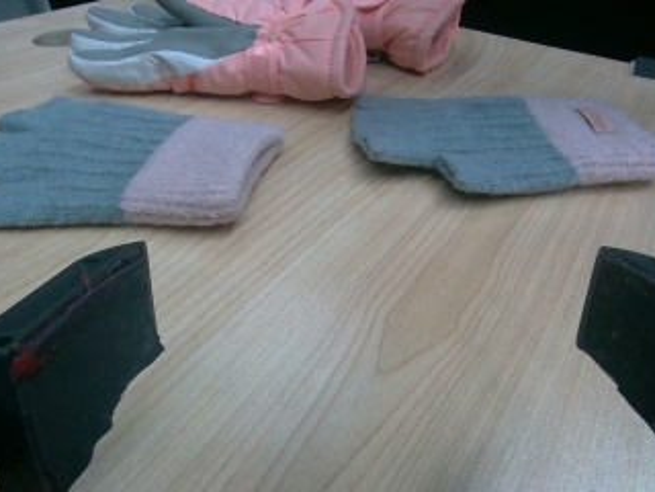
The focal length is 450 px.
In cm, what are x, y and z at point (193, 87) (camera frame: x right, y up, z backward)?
(-8.6, 10.2, -28.5)

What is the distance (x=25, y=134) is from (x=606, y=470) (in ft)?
0.952

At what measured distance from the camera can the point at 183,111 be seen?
0.913 ft

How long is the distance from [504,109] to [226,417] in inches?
8.86

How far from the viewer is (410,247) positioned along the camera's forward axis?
0.620 feet

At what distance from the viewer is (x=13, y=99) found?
0.288 meters

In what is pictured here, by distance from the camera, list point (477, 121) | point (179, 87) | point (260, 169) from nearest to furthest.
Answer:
point (260, 169), point (477, 121), point (179, 87)

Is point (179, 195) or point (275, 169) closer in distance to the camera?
point (179, 195)

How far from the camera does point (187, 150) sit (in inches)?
8.36

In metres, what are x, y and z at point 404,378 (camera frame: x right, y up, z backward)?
(0.025, -0.042, -0.142)

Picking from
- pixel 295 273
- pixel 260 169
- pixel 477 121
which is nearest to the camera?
pixel 295 273

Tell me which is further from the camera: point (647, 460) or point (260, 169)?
point (260, 169)

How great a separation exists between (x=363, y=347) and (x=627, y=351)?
3.32 inches

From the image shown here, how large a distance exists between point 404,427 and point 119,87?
0.890 ft

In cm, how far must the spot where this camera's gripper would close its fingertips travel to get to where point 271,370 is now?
5.1

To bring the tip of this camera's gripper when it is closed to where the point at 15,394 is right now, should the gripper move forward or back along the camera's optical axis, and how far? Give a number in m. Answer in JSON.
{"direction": "back", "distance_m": 0.058}

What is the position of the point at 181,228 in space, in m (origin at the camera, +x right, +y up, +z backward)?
(-0.064, 0.008, -0.194)

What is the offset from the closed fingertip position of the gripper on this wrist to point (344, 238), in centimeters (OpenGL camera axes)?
(-0.2, 1.1, -7.8)

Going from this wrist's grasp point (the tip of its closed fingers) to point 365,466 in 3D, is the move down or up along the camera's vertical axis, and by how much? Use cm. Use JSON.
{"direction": "down", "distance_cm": 5.3}

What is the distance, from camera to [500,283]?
175mm

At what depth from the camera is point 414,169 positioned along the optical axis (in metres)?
0.235

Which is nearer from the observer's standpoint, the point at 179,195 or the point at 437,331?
the point at 437,331

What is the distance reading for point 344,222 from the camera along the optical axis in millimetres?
200

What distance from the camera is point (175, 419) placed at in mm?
129

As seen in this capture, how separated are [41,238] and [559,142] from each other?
0.252 m

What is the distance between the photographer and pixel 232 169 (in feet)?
0.651

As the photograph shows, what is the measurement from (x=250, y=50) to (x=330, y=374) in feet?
0.692
